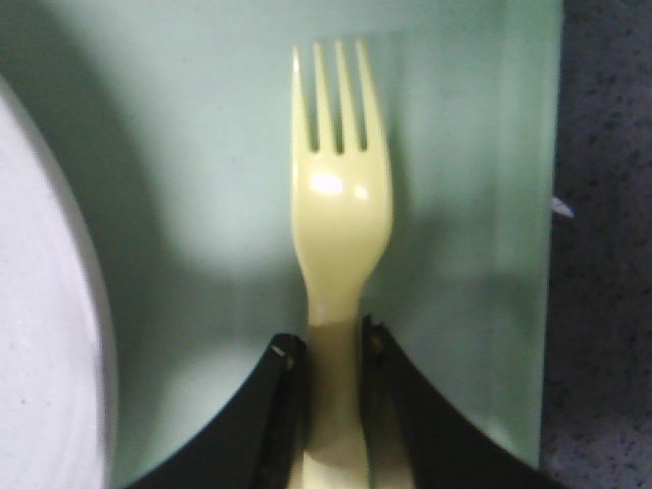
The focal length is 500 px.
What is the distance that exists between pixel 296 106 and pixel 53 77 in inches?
2.59

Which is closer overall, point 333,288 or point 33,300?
point 333,288

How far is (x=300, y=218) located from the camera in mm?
113

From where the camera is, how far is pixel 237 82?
0.125 metres

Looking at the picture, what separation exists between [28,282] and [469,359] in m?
0.118

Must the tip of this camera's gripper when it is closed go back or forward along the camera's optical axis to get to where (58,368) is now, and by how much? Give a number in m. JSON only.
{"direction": "forward", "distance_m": 0.022}

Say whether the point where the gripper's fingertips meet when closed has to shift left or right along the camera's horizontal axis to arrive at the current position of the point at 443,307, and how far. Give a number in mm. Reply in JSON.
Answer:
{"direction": "right", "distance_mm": 28}

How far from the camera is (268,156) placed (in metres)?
0.127

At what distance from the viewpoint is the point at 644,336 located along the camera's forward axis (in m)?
0.127

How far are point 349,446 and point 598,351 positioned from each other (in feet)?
0.226

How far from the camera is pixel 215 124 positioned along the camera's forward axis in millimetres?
128

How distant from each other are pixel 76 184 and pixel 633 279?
0.144 m

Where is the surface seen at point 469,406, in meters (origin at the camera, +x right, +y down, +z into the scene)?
(0.038, 0.046, 0.132)

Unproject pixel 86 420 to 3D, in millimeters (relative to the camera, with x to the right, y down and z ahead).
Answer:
(-61, 48, 130)

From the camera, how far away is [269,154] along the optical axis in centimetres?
12.7

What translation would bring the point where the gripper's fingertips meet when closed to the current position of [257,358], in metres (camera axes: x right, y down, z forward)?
(-0.021, 0.002, 0.020)

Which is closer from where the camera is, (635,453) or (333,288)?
(333,288)

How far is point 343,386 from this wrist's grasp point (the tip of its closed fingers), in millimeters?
6

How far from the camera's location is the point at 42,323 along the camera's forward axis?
0.137 meters

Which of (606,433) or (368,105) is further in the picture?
(606,433)

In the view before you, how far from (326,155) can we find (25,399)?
112mm

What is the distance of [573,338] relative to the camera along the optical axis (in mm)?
129

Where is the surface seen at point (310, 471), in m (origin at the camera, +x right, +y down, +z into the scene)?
(-0.003, 0.052, 0.111)

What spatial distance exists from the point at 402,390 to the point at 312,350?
0.032 metres

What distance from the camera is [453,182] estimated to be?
0.124 m
